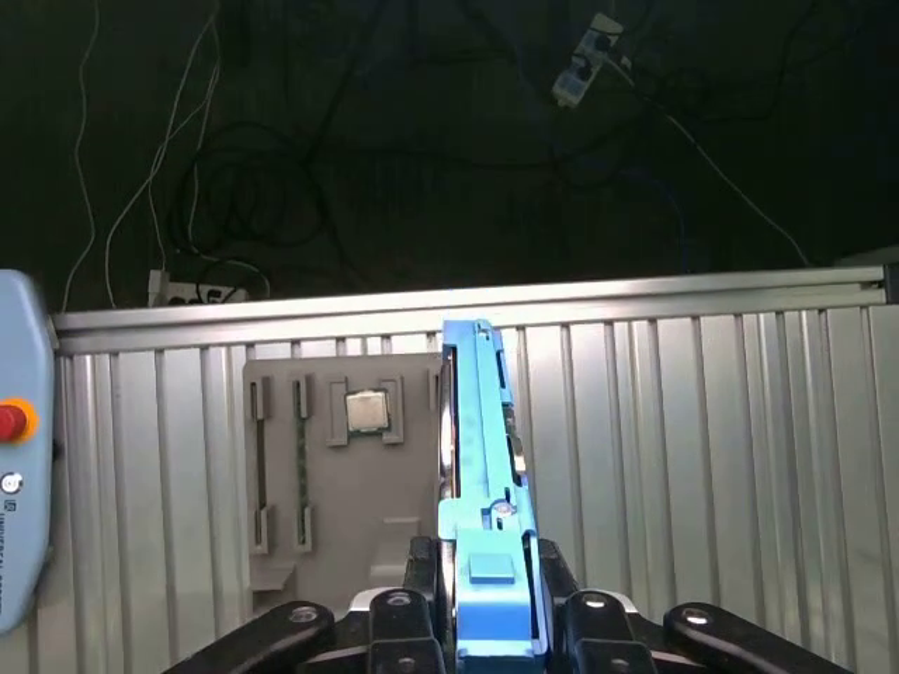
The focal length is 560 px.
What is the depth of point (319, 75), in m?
1.341
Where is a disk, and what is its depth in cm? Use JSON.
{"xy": [476, 450], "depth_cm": 17.3}
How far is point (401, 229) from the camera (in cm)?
133.3
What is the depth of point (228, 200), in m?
1.340
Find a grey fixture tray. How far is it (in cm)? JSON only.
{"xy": [353, 479], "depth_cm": 48.2}
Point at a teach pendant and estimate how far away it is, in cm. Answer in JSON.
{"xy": [17, 479], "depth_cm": 44.6}
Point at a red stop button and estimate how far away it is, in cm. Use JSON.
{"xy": [11, 419], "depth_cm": 43.1}
